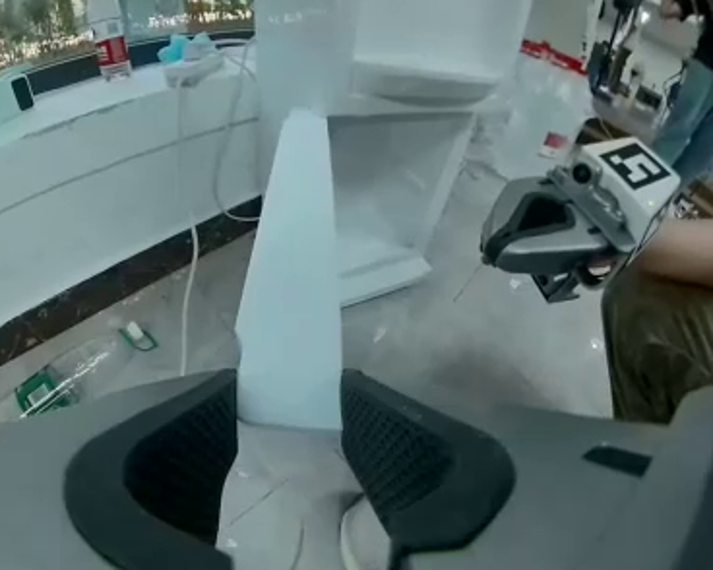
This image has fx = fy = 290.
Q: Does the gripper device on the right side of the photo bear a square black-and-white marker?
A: Yes, it does.
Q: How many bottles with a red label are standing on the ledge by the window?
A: There is one bottle with a red label on the ledge.
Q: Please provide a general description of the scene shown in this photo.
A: A gripper with dark, textured jaws is positioned around a long, pale, flat piece in front of a white structure with open compartments. A second grey gripper device is visible on the right, near a person in olive trousers. A white ledge runs beneath a window on the left, and clear plastic items with green parts lie on the floor.
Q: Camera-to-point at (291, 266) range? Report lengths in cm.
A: 12.5 cm.
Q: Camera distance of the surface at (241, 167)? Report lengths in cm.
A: 54.7 cm.
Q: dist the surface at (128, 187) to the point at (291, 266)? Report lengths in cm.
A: 45.0 cm.
